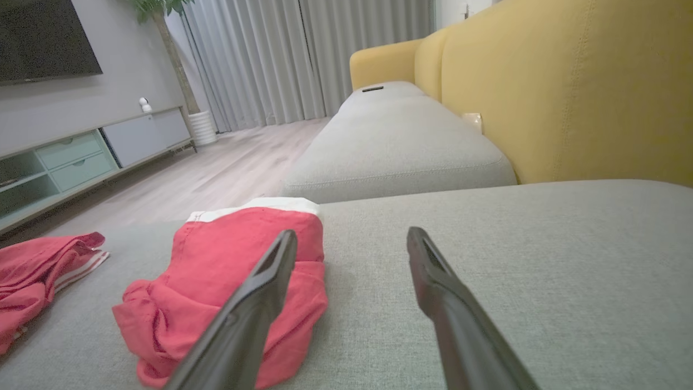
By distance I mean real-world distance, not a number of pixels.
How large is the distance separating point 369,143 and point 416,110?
43.3 cm

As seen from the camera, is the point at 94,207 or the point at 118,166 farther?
the point at 118,166

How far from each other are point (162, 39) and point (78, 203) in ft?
6.618

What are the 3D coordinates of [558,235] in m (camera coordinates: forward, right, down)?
(0.267, 0.212, 0.040)

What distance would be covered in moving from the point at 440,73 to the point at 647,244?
145.1cm

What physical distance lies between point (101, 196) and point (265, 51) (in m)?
2.486

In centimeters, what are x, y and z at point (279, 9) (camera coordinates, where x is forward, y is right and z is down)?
(336.1, -79.2, -219.2)

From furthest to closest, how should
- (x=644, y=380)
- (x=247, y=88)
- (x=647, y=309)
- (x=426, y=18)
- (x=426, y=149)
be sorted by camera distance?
(x=247, y=88)
(x=426, y=18)
(x=426, y=149)
(x=647, y=309)
(x=644, y=380)

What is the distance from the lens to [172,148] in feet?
8.737

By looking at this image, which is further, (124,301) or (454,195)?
(454,195)

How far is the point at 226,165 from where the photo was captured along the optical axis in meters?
2.312

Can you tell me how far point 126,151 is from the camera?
217.5cm

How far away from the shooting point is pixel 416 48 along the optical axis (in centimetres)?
252.2

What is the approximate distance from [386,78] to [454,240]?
269.3cm

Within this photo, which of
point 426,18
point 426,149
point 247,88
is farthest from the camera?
point 247,88

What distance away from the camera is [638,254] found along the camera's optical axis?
0.742 feet

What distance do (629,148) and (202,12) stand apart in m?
4.338

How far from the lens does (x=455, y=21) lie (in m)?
2.284

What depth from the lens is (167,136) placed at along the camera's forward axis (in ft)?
8.582

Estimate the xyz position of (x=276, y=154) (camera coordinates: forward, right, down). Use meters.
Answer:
(2.353, -0.595, -0.335)

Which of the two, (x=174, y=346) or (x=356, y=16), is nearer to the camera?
(x=174, y=346)

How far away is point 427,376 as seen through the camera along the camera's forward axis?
0.162m

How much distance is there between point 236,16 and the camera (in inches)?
135.62
